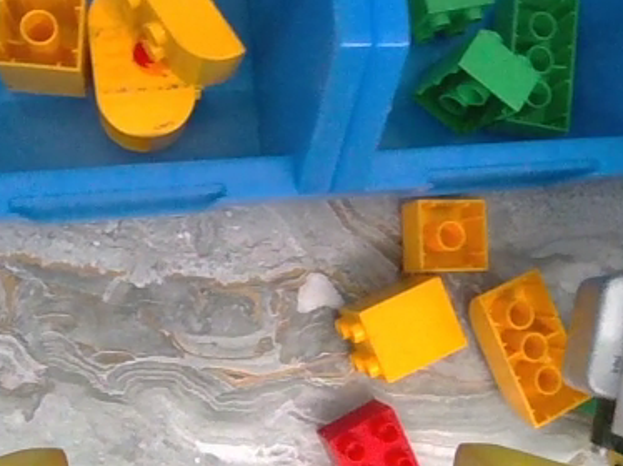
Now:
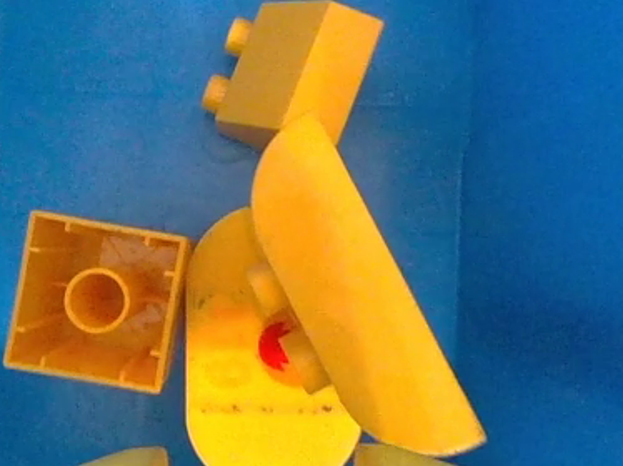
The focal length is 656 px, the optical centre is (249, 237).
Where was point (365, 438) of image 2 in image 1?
[201, 115]
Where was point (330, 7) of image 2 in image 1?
out of view
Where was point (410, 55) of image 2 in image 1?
out of view
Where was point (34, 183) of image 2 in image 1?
out of view
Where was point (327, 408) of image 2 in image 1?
[175, 86]
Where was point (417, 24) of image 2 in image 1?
out of view
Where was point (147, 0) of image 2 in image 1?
out of view
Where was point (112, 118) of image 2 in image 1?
out of view
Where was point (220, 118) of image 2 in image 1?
out of view
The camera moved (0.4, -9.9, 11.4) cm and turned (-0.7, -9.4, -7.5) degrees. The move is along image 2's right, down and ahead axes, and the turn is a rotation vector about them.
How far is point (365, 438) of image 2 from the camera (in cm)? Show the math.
In image 1: (201, 115)
Lens distortion: small
With the camera's turn undone = (201, 115) rotated by (0.7, 9.4, 7.5) degrees = (326, 108)
Parallax in y = 108 - 438 = -330 px
Pixels from centre = 108 - 237 = -129 px
Depth = (focal length * move down - pixels from centre * move ahead) / parallax = (656 * (-9.9) - (-129) * 11.4) / (-330) = (-6494.4 - (-1470.6)) / (-330) = -5023.8 / (-330) = 15.2 cm
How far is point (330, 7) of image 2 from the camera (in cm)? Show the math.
In image 1: out of view, so can't triangulate
Depth ~ 14.3 cm
